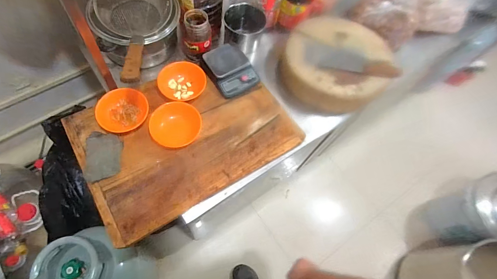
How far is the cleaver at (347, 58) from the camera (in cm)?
94.9
